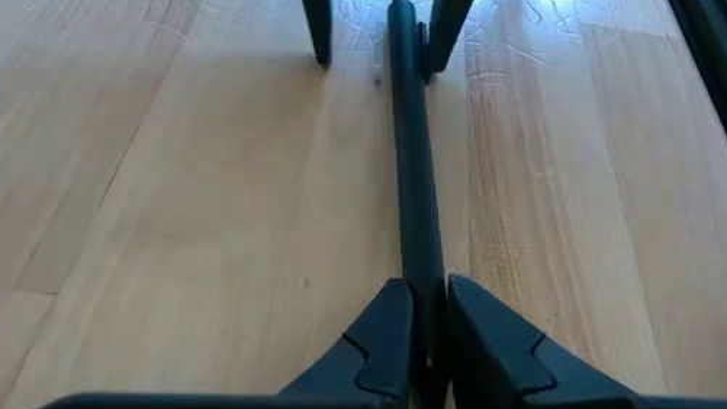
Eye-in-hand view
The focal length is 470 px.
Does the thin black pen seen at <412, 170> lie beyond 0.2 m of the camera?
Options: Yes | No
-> No
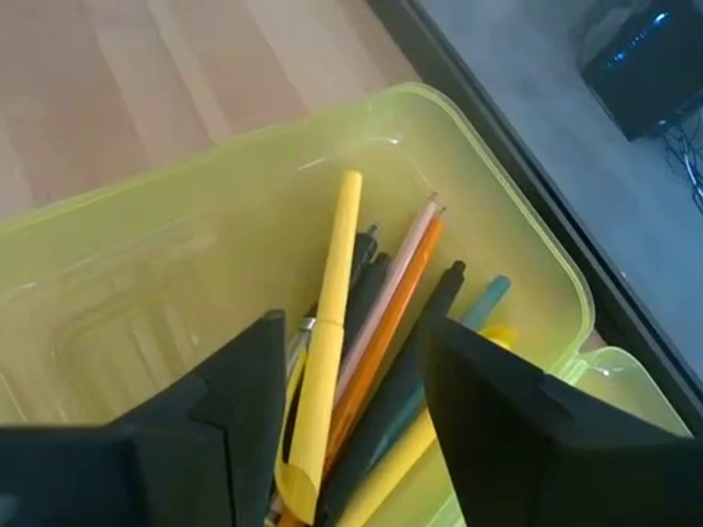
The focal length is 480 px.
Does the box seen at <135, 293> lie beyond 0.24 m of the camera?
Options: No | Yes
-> No
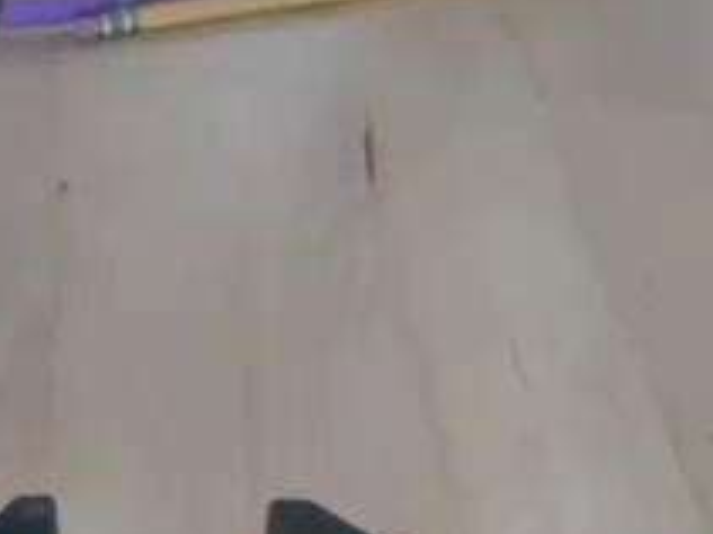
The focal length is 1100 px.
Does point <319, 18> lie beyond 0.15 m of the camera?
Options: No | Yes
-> Yes
